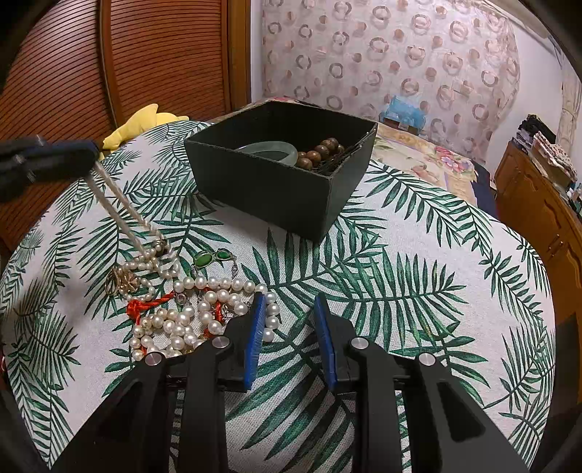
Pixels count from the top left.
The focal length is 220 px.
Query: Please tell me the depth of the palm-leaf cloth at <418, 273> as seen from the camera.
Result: About 14.4 centimeters
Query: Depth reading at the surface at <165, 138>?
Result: About 30.0 centimeters
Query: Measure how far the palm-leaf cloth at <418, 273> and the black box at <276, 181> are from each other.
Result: About 11.9 centimeters
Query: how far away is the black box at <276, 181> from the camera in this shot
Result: About 13.6 centimeters
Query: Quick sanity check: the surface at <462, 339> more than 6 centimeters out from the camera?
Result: Yes
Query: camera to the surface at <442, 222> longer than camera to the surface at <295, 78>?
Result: No
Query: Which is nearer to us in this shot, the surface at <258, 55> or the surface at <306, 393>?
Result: The surface at <306, 393>
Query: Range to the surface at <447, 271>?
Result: About 14.4 centimeters
